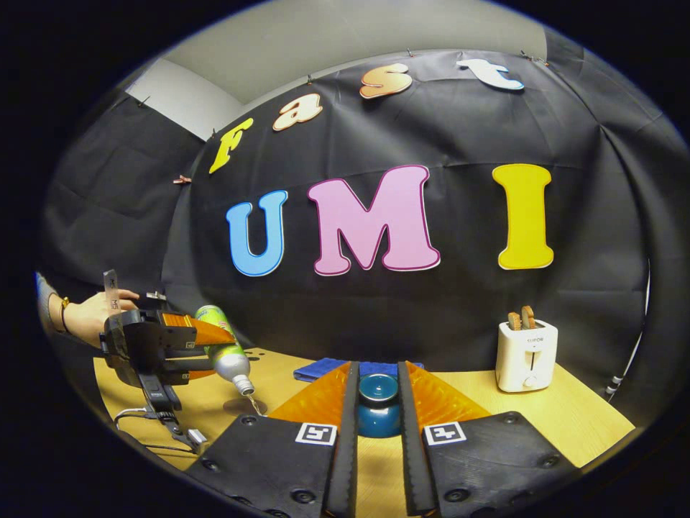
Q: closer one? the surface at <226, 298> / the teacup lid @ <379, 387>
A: The teacup lid @ <379, 387>.
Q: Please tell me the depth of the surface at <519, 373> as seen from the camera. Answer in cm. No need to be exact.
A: 31 cm.
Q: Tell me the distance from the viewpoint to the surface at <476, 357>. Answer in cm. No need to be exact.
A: 51 cm.
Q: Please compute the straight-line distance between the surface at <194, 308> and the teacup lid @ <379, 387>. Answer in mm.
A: 1251 mm.
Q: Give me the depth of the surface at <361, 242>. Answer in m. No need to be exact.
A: 0.66 m.
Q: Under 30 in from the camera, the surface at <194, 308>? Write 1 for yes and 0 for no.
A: 0
